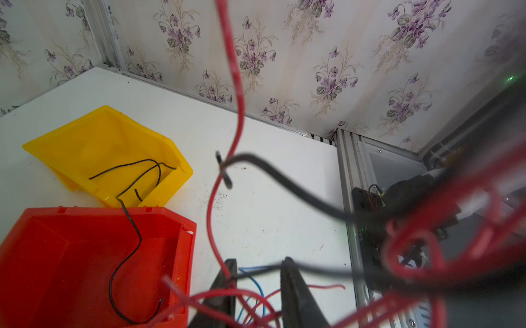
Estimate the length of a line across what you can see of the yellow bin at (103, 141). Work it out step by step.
Real span: about 13.4 cm
Edges: (89, 193), (130, 118)
Span in the image = sqrt((130 - 89)^2 + (193 - 118)^2) = 85 px
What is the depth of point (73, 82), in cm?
44.4
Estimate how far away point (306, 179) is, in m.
0.432
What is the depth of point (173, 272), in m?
0.222
